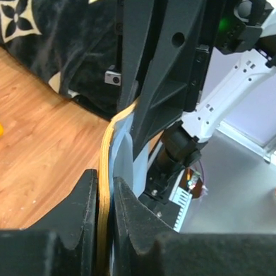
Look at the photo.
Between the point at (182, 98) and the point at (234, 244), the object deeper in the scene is the point at (182, 98).
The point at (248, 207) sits 0.781 m from the camera.
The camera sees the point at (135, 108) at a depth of 0.185 m.
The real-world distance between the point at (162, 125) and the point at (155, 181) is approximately 0.502 m.
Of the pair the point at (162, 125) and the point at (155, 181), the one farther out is the point at (155, 181).
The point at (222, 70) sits 0.880 m from the camera.
